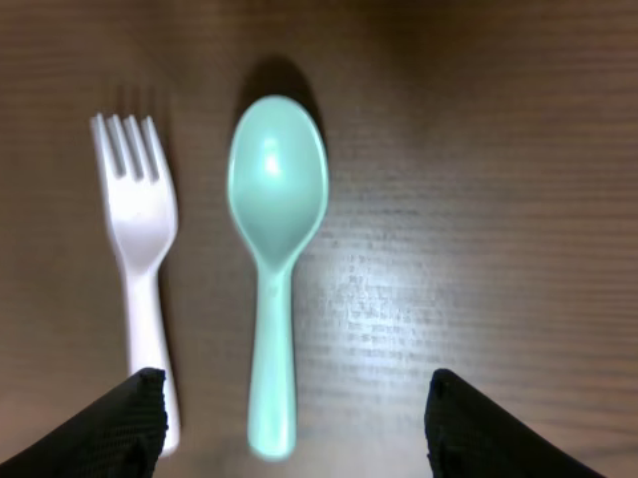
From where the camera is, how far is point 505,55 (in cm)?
12.4

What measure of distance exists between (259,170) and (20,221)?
9.9cm

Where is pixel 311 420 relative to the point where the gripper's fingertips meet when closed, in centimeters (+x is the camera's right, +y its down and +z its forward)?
(0.4, 4.7, 9.7)

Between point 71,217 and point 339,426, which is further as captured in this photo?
point 339,426

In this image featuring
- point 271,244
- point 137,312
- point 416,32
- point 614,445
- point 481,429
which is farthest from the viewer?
point 614,445

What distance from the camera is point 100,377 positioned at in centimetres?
19.0

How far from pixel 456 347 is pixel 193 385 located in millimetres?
112

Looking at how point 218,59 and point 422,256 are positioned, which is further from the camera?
point 422,256

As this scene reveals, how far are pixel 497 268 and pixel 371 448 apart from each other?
0.103 m

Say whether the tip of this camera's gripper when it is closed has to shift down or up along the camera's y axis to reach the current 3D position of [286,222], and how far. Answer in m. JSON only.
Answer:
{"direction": "up", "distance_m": 0.039}

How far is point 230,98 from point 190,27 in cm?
2.3

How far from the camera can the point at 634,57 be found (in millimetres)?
123

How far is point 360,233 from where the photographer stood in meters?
0.151

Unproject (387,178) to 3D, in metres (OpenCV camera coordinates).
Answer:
(0.022, -0.020, 0.142)

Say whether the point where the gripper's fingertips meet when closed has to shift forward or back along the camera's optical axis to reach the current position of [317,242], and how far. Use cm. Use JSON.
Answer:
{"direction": "forward", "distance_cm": 5.8}

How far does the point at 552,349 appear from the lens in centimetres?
16.7

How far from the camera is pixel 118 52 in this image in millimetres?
128

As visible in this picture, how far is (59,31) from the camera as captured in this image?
0.415ft

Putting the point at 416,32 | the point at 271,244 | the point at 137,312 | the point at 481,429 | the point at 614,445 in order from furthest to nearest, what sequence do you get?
the point at 614,445 > the point at 137,312 > the point at 271,244 > the point at 416,32 > the point at 481,429

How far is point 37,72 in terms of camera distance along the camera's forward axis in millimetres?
132

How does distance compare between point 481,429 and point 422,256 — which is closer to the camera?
point 481,429

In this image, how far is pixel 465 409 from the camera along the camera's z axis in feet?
0.249

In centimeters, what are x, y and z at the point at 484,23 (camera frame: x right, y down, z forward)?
(4.5, -5.9, 12.1)

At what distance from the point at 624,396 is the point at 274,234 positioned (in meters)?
0.151

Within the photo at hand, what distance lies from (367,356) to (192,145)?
0.343ft

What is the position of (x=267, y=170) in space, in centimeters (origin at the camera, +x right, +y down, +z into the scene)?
(-1.6, -2.1, 13.3)

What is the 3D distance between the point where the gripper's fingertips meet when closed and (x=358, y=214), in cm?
7.1
